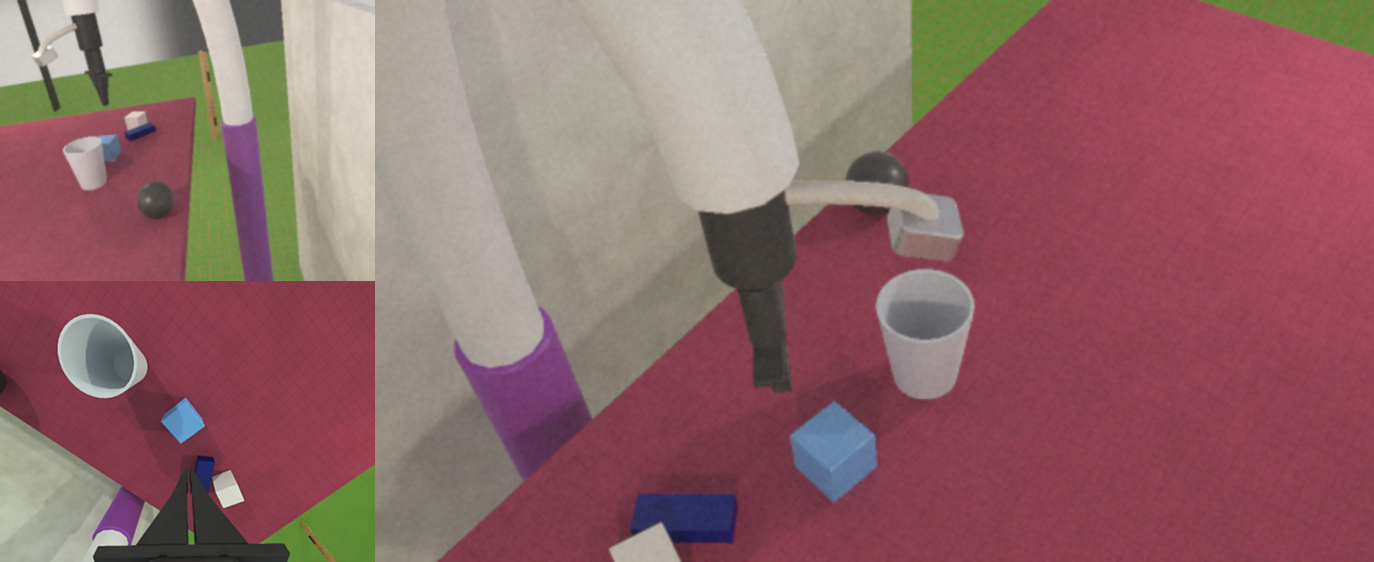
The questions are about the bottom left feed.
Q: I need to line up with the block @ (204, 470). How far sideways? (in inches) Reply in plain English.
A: Measured left/right from the fingertips, the block @ (204, 470) sits 1.4 inches to the right.
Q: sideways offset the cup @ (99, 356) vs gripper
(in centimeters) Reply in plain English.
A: The left/right gap between the gripper fingers and the cup @ (99, 356) measures 12.3 centimeters to the left.
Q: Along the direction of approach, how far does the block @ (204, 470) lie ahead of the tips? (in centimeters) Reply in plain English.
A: Depth-wise, along the approach, the block @ (204, 470) lies in front of the fingers by 10.3 centimeters.
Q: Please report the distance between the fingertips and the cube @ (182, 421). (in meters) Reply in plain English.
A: The distance separating the cube @ (182, 421) from the fingertips is 0.085 meters.
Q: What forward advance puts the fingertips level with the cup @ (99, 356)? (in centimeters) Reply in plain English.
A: Ignoring sideways offset, the cup @ (99, 356) is ahead of the fingertips along the gripper's pointing direction by 9.4 centimeters.
